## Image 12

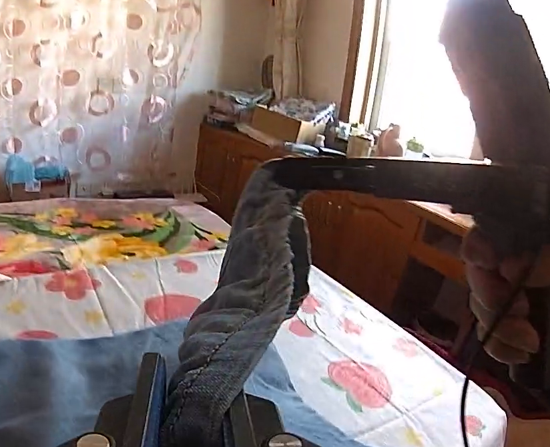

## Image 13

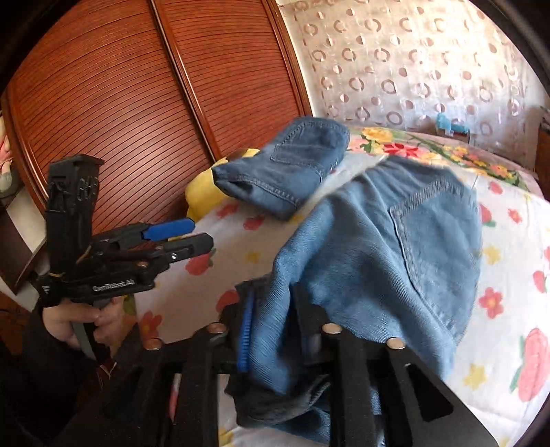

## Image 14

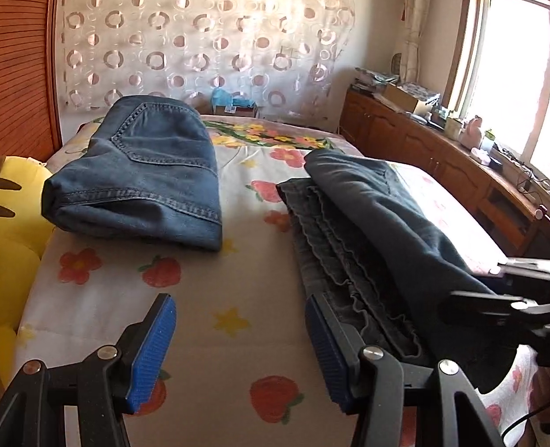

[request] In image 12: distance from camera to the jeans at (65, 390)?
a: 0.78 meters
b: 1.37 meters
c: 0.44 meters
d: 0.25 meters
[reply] d
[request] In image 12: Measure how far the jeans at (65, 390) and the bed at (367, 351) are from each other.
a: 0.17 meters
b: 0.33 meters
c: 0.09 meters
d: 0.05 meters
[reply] b
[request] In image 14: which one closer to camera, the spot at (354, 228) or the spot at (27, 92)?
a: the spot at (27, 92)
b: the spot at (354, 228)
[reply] b
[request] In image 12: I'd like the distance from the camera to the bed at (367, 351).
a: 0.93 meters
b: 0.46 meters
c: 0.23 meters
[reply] b
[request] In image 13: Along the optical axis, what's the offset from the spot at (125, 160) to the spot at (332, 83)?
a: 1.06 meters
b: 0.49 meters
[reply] a
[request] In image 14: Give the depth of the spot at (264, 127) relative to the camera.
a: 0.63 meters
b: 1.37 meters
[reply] b
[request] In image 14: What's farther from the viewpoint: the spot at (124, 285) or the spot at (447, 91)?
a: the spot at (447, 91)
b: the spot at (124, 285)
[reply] a
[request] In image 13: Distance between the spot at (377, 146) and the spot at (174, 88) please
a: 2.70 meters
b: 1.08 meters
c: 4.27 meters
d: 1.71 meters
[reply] b
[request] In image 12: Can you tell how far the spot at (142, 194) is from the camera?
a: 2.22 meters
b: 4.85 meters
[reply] a
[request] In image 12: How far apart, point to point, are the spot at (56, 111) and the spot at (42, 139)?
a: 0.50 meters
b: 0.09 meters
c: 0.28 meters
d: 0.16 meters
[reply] d
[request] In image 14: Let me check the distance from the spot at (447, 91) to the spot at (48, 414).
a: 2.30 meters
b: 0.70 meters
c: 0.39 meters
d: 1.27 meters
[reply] a
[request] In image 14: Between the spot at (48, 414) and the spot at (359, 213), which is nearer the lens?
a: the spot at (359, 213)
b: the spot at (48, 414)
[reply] b
